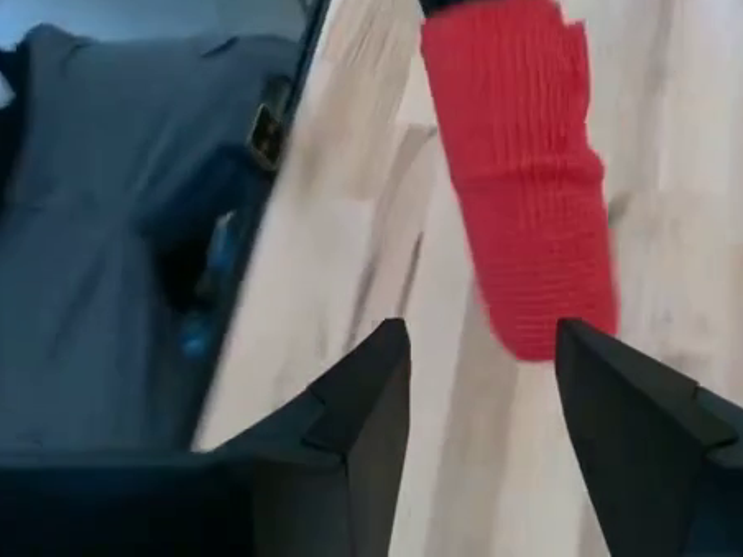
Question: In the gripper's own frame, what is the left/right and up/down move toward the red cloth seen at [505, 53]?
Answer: right 0.8 centimetres, up 5.7 centimetres

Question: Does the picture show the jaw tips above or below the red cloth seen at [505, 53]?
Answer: below

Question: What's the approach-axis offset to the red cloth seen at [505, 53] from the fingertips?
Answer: approximately 5.8 centimetres

